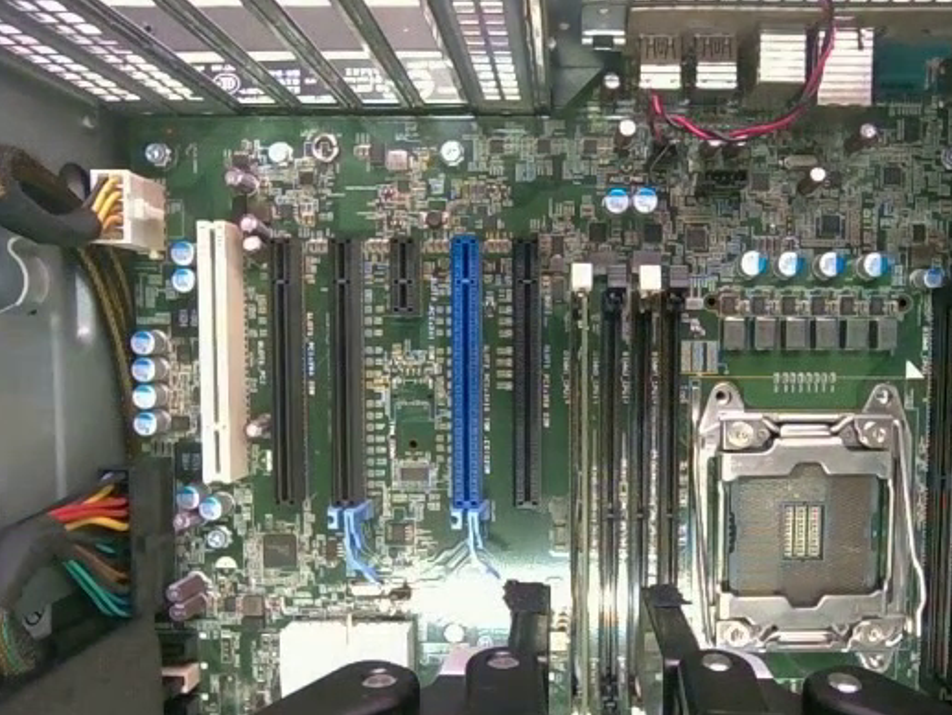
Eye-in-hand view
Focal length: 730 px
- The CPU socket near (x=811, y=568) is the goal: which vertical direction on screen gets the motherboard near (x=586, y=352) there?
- Down
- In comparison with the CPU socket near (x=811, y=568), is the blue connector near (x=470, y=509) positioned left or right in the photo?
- Left
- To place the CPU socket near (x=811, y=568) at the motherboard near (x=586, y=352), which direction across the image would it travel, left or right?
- Left
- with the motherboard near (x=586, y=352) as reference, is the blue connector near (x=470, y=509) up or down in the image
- Down
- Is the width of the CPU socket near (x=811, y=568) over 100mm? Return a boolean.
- False
